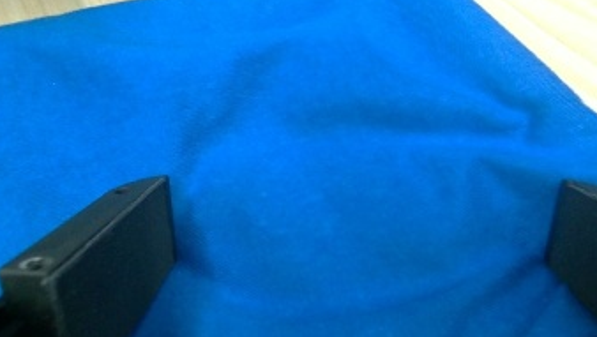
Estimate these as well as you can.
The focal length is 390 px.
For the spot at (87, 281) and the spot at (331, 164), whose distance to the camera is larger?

The spot at (331, 164)

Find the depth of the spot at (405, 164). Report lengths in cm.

9.0 cm

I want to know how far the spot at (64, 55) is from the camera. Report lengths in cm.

10.2 cm

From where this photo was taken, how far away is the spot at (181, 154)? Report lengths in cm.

9.2 cm

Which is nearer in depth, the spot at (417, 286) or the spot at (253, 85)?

The spot at (417, 286)

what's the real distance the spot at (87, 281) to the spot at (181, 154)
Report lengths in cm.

4.2 cm

